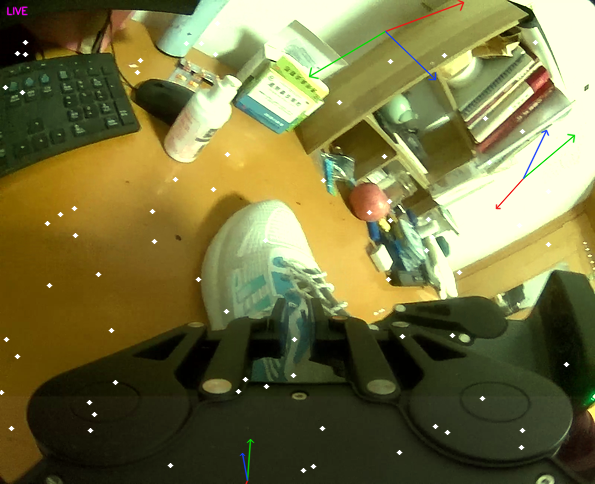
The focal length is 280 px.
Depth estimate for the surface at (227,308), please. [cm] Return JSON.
{"result_cm": 21}
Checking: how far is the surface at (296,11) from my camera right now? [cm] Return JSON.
{"result_cm": 39}
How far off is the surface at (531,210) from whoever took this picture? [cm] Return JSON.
{"result_cm": 138}
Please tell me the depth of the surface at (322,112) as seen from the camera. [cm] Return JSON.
{"result_cm": 51}
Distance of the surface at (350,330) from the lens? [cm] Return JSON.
{"result_cm": 10}
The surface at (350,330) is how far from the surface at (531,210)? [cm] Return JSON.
{"result_cm": 204}
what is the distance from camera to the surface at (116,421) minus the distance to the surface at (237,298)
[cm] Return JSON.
{"result_cm": -17}
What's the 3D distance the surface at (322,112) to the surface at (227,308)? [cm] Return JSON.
{"result_cm": 45}
